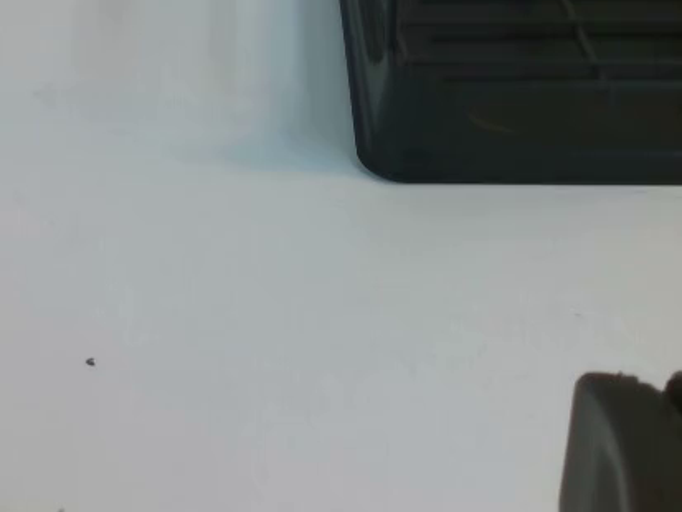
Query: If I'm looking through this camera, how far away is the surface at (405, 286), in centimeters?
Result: 32.6cm
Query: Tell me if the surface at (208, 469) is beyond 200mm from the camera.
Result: yes
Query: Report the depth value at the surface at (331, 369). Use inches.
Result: 11.8in
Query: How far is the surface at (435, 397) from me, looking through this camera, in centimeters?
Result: 29.1cm
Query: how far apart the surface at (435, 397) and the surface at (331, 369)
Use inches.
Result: 1.2in
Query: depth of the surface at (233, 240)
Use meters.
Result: 0.340m
